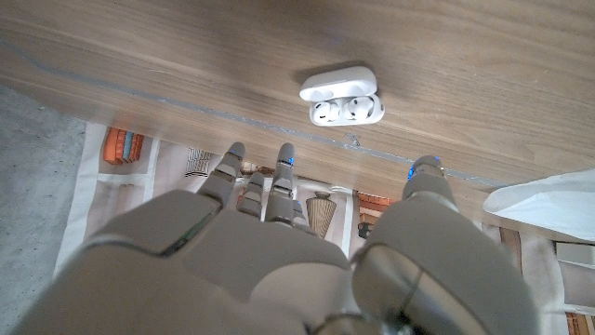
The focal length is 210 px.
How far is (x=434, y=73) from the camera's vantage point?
136mm

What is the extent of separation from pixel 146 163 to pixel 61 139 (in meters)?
0.199

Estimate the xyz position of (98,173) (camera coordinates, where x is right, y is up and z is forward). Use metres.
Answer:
(-0.522, 0.003, 0.531)

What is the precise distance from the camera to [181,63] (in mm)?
190

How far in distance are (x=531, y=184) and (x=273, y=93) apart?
32.6 cm

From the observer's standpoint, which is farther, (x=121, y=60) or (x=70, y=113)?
(x=70, y=113)

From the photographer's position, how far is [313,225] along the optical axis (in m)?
0.530

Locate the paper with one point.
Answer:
[548,197]

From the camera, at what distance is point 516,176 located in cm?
24.7

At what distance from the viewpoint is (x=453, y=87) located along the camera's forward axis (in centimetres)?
14.3

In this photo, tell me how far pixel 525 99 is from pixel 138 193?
680mm

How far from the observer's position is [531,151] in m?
0.193

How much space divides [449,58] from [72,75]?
42.4cm

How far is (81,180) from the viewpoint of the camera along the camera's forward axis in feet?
1.727

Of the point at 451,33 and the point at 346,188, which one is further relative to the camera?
the point at 346,188

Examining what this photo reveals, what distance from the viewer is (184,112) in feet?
0.990

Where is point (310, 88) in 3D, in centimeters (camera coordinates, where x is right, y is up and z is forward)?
(0.7, 6.0, 15.6)

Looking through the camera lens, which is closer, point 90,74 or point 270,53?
point 270,53
